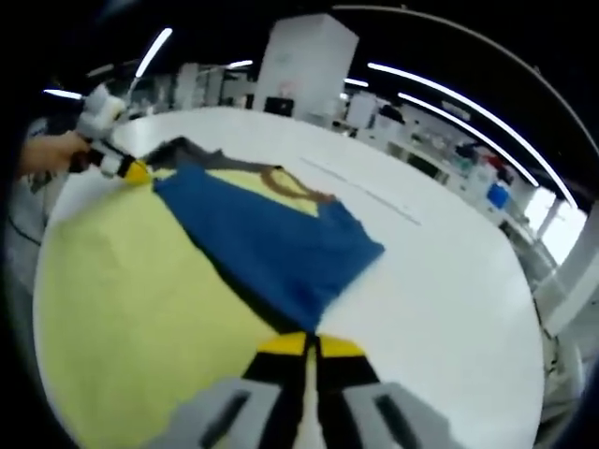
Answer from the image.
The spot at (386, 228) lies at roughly 27.4 cm from the camera.
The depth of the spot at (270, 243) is 18.6 cm.
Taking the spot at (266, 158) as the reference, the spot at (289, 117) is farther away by 192.8 cm.
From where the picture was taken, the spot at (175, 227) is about 17.5 cm away.
